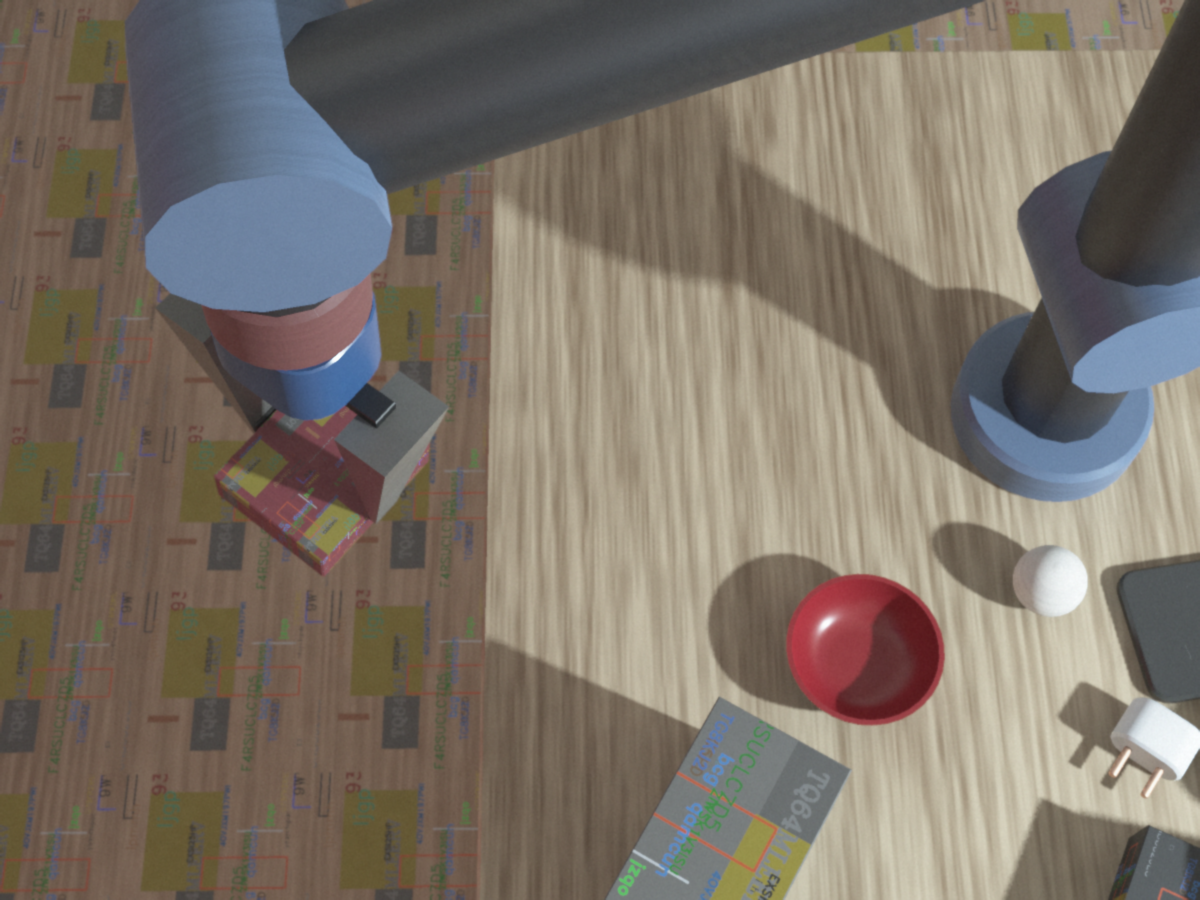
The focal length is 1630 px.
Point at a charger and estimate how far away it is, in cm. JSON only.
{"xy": [1154, 741], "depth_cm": 86.0}
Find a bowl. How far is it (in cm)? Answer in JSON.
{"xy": [865, 649], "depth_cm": 90.3}
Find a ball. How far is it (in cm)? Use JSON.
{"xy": [1049, 580], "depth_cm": 88.4}
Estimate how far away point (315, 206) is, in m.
0.547
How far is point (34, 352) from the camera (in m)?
1.697
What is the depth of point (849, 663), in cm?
90.0
